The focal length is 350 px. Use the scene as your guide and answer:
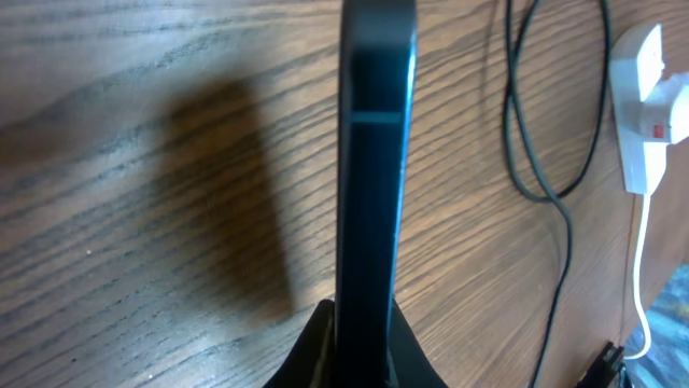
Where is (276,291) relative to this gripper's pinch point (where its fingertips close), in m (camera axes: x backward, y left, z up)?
(-0.075, 0.033, -0.013)

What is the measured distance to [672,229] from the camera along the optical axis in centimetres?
63.0

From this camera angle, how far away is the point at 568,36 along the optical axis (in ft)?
0.939

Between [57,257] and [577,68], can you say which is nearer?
[57,257]

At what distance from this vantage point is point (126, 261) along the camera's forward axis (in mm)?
130

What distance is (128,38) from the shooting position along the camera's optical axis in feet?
0.385

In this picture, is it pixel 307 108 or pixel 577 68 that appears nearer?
pixel 307 108

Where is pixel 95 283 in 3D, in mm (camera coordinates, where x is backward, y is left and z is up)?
(-125, 90, -32)

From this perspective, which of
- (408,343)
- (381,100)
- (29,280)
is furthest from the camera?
(29,280)

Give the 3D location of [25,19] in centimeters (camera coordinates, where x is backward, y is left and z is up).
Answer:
(-10.3, 9.4, 5.1)

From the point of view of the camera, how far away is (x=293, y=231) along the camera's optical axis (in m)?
0.169

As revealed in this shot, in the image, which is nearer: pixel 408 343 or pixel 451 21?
pixel 408 343

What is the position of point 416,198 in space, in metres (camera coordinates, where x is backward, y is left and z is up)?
(-0.216, -0.043, -0.003)

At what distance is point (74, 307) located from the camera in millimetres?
123

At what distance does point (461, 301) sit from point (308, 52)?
0.212 m

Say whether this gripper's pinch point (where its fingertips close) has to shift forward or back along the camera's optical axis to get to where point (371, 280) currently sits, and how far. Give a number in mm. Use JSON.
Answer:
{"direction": "back", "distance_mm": 37}

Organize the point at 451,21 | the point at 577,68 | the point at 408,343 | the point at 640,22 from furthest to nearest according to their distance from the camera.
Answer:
the point at 640,22 > the point at 577,68 > the point at 451,21 > the point at 408,343

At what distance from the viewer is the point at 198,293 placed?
148mm

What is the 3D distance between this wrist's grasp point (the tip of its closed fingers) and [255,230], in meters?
0.076

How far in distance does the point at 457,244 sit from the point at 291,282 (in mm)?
132

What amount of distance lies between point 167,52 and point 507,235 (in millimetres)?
273

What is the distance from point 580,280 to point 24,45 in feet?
1.665

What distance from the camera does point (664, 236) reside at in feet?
1.995

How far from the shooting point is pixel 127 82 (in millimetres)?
120

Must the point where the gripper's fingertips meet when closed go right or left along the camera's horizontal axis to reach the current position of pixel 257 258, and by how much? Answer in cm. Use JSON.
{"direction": "left", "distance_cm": 3.9}

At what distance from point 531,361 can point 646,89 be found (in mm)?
301

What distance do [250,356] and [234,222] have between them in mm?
68
